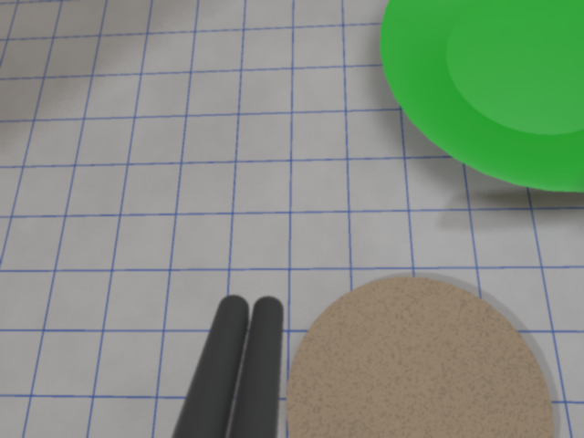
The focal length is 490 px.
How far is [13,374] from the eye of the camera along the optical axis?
8.08 inches

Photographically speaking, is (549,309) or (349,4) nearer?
(549,309)

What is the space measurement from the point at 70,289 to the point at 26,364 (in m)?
0.035

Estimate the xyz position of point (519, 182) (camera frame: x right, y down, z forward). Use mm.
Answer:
(95, -15, 203)

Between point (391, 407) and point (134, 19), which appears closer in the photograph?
point (391, 407)

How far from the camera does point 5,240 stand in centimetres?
22.8

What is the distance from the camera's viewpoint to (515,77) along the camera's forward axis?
235 mm

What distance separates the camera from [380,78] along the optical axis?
0.245m

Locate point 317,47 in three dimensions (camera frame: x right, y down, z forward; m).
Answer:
(0.013, -0.089, 0.255)

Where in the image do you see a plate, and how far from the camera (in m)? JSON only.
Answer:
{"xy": [494, 83], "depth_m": 0.234}

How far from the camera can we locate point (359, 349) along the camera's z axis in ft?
0.639

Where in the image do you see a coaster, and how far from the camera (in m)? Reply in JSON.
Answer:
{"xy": [415, 369], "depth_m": 0.191}

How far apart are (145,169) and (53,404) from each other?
10.9 centimetres

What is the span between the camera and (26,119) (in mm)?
251

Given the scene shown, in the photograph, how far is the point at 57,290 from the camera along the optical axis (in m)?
0.217

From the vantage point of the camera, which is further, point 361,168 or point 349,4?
point 349,4

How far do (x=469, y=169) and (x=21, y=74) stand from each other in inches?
9.29

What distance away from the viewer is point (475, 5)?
0.252m

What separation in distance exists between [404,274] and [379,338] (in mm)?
30
